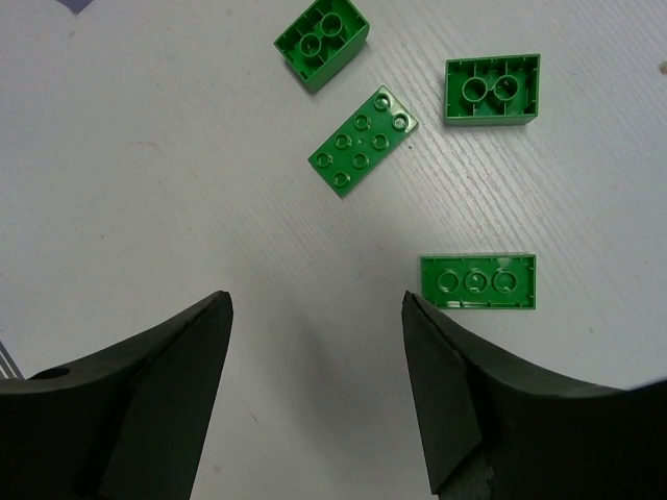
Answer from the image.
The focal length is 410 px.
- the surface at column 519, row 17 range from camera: 23 cm.
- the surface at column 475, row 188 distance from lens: 24 cm.
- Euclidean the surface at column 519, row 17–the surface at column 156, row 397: 26 cm.
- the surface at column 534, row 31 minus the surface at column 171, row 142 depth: -5 cm.
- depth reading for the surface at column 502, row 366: 8 cm.
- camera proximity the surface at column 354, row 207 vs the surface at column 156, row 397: The surface at column 156, row 397.
